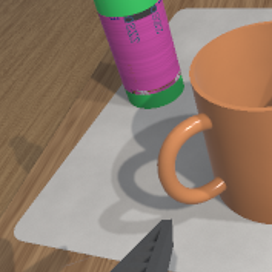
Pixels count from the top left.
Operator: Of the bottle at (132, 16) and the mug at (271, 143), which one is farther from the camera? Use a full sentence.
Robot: Ranking the mug at (271, 143) and the bottle at (132, 16) by depth, the farther comes out as the bottle.
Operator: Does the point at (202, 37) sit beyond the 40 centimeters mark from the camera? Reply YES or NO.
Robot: YES
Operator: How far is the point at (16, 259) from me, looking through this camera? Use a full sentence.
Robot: The point at (16, 259) has a depth from the camera of 33.6 centimeters.
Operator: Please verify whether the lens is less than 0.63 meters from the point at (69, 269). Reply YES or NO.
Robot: YES
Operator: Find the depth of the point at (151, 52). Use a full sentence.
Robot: The range from the camera to the point at (151, 52) is 38.8 centimeters.
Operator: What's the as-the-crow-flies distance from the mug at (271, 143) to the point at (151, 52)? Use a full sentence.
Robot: The mug at (271, 143) and the point at (151, 52) sit about 16.3 centimeters from each other.
